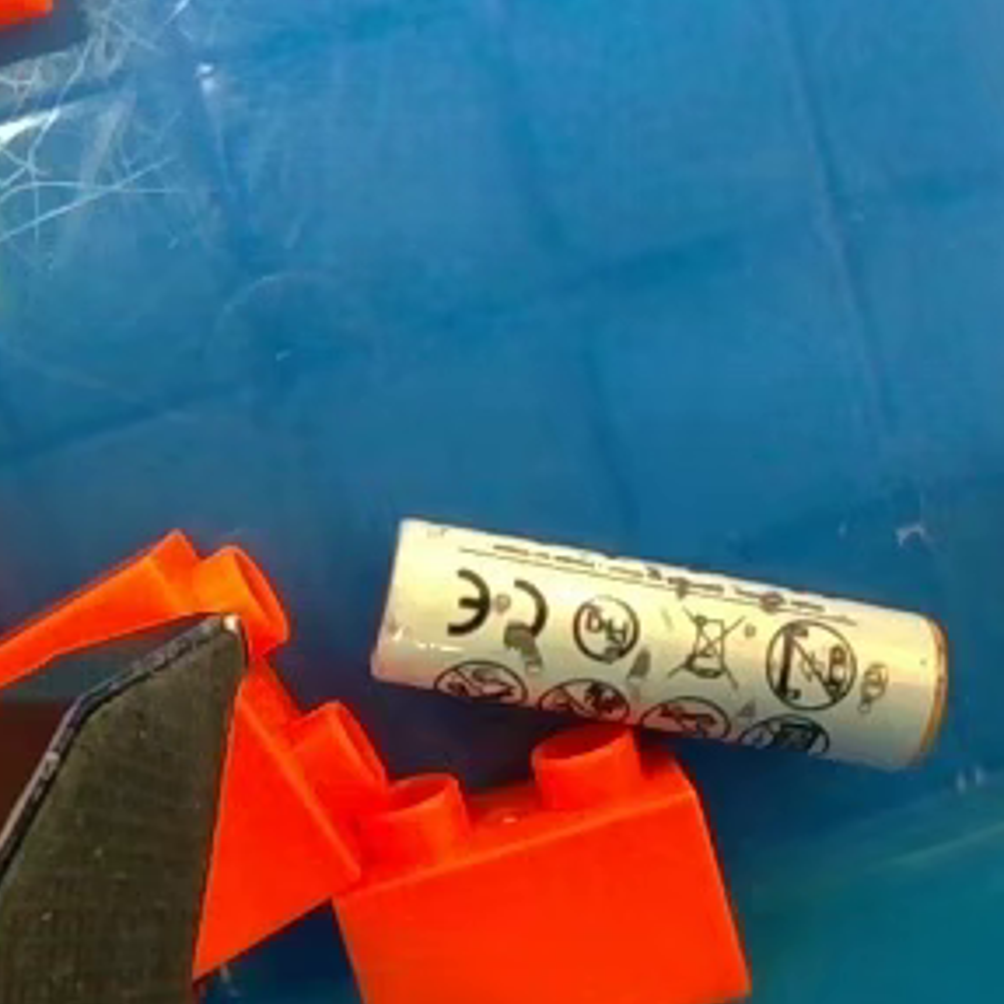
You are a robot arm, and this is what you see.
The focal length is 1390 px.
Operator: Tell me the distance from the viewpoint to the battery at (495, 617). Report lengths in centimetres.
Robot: Measured from the camera, the battery at (495, 617) is 13.0 cm away.
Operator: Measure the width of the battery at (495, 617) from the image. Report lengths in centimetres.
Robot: From the image, the width of the battery at (495, 617) is estimated at 1.6 cm.
